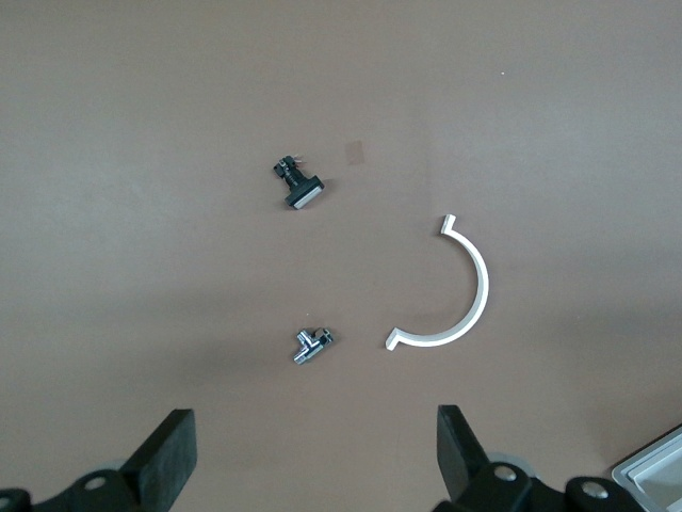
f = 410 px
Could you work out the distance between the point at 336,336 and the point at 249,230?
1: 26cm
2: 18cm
2
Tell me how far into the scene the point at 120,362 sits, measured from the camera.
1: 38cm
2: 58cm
2
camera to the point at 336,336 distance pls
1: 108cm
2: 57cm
2
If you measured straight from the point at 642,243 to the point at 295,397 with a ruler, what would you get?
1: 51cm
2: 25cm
1
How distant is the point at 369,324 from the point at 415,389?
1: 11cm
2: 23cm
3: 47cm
1
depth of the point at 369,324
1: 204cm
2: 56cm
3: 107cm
2
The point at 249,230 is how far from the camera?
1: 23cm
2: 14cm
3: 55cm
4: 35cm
3
